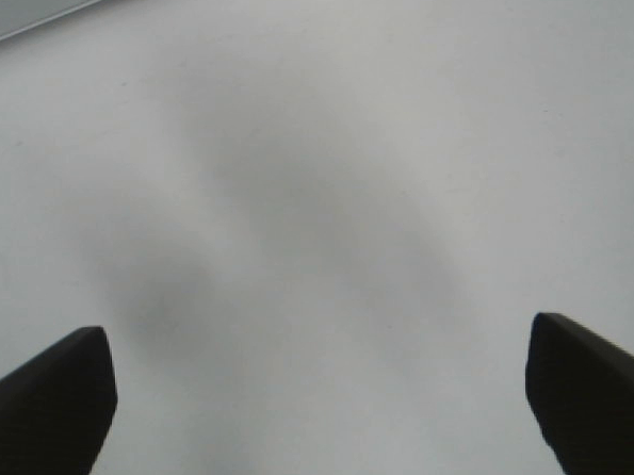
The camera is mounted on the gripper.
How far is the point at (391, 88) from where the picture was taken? 27.8 cm
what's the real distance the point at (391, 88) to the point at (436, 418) 17.3 cm
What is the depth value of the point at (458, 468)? 27.6 cm
